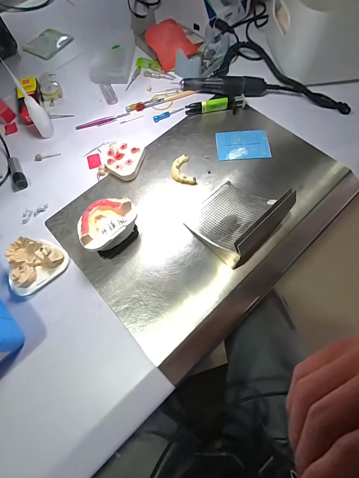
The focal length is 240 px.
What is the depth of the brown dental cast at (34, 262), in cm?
32.8
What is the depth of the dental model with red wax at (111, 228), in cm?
33.2
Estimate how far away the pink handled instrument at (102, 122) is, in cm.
43.7
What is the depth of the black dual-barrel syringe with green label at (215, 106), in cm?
42.6
